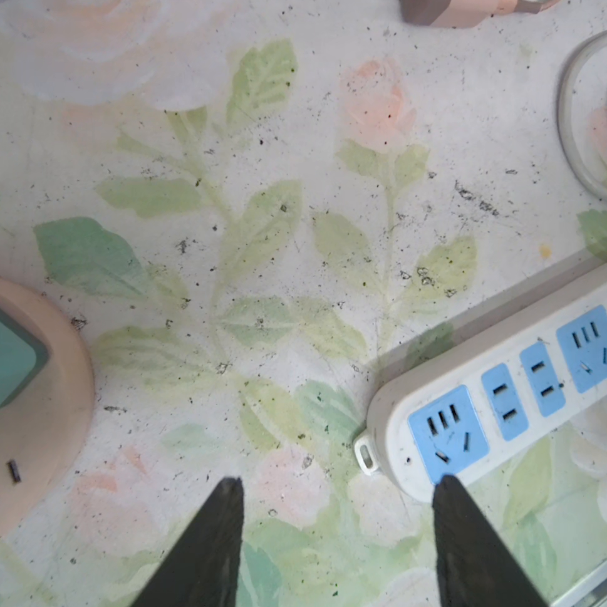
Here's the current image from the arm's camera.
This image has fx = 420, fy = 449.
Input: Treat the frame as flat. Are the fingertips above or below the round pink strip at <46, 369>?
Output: below
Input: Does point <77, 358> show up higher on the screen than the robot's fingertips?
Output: yes
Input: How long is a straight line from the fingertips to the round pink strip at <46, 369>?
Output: ~0.132 m
